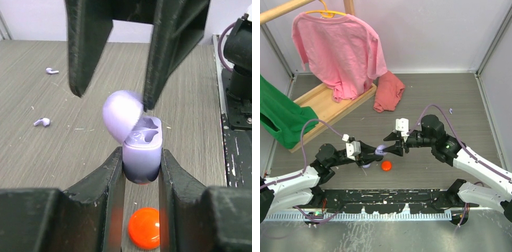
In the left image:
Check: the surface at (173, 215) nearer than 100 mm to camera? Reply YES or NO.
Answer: YES
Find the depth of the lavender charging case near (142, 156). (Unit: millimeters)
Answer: 107 mm
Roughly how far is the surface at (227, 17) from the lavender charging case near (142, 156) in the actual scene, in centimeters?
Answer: 67.3 cm
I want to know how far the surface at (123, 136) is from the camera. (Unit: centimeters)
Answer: 11.0 cm
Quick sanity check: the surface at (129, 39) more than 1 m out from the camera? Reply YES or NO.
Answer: NO
